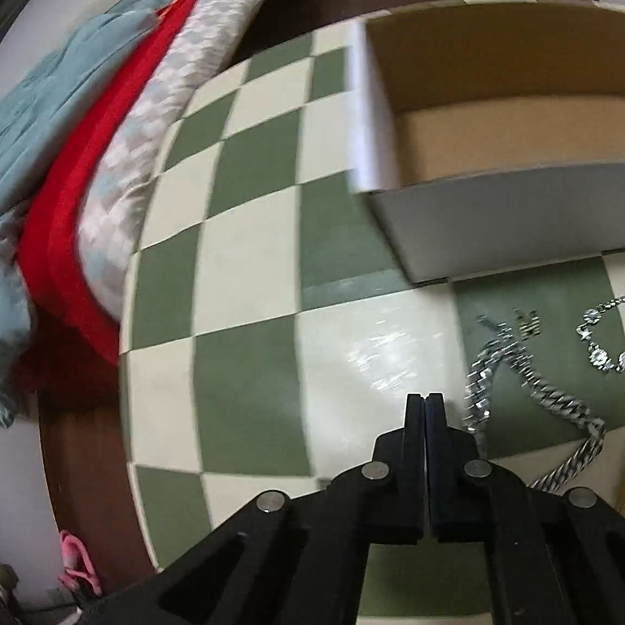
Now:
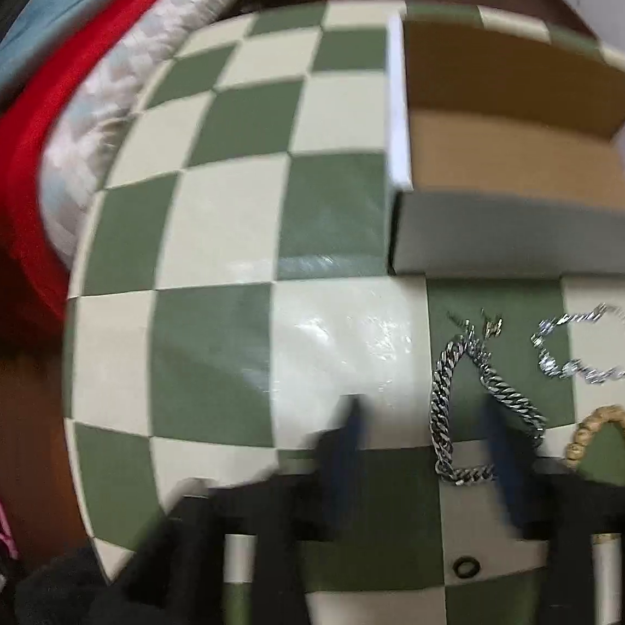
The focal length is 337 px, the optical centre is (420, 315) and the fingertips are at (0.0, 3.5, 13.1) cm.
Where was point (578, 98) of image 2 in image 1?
[578, 55]
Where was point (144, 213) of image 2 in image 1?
[175, 267]
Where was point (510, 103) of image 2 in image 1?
[509, 79]
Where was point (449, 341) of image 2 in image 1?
[483, 348]
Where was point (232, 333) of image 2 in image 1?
[265, 367]
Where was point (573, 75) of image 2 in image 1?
[564, 31]
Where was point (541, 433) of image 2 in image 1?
[599, 438]
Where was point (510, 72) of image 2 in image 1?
[496, 46]
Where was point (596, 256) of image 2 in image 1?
out of view
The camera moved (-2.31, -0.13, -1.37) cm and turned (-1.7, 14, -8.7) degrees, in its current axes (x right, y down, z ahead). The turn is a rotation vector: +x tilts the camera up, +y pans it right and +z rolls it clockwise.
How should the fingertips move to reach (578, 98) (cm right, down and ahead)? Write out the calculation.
Same point in image 1: (578, 55)
Lens distortion: too large to triangulate
Estimated depth ≈ 16.6 cm
Right of the camera ≈ 10.2 cm
Down from the camera ≈ -14.0 cm
From the fingertips = (right, down, depth) - fingertips = (10.2, -14.0, 16.6) - (0.0, 3.5, 13.1) = (10.2, -17.5, 3.5) cm
Would the fingertips close on that exact spot? no
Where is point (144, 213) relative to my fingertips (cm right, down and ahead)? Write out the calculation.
Same point in image 1: (175, 267)
Lens distortion: too large to triangulate
Estimated depth ≈ 14.6 cm
Right of the camera ≈ -16.8 cm
Down from the camera ≈ -6.2 cm
From the fingertips = (right, down, depth) - fingertips = (-16.8, -6.2, 14.6) - (0.0, 3.5, 13.1) = (-16.8, -9.7, 1.5) cm
Would the fingertips close on that exact spot? no
